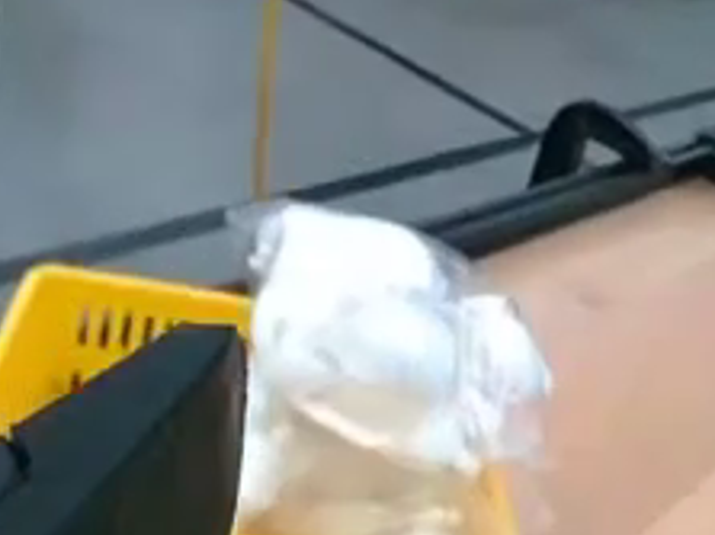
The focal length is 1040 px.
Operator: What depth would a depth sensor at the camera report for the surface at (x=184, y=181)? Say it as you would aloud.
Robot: two hundred twenty-five centimetres
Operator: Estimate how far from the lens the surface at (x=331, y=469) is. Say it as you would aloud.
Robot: twenty-nine centimetres
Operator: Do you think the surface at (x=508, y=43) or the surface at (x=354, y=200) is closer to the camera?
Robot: the surface at (x=354, y=200)
